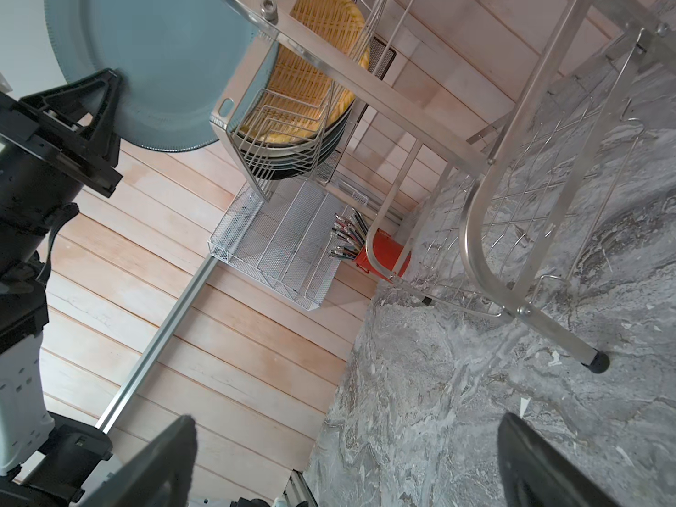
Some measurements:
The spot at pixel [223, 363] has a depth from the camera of 0.786 meters.
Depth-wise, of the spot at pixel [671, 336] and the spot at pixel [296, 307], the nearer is the spot at pixel [671, 336].
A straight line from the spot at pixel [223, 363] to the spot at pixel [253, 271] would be 0.231 meters long.
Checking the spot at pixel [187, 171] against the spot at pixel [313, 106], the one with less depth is the spot at pixel [313, 106].
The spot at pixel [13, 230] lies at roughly 0.269 meters from the camera.
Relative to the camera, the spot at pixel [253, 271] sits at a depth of 0.786 meters.
